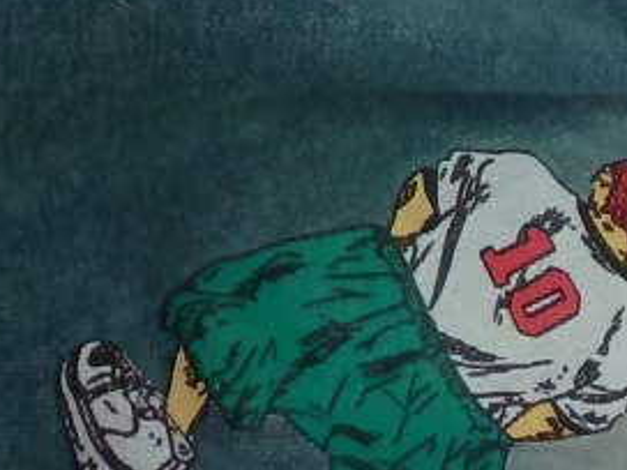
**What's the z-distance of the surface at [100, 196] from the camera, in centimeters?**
21.3 centimeters.

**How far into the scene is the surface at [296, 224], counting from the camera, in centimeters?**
The surface at [296, 224] sits about 24.0 centimeters away.

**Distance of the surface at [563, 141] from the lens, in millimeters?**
297 millimeters.

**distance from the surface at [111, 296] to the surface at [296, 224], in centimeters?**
I get 4.2 centimeters.

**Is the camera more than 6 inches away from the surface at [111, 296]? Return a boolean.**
true

